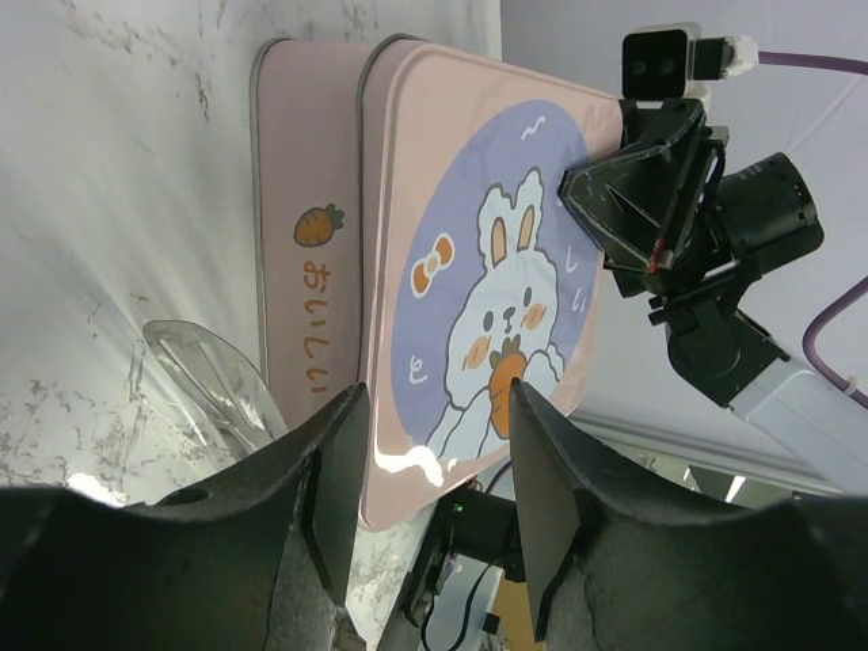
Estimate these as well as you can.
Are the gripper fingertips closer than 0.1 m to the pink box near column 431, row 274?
Yep.
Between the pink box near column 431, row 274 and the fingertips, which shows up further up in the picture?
The pink box near column 431, row 274.
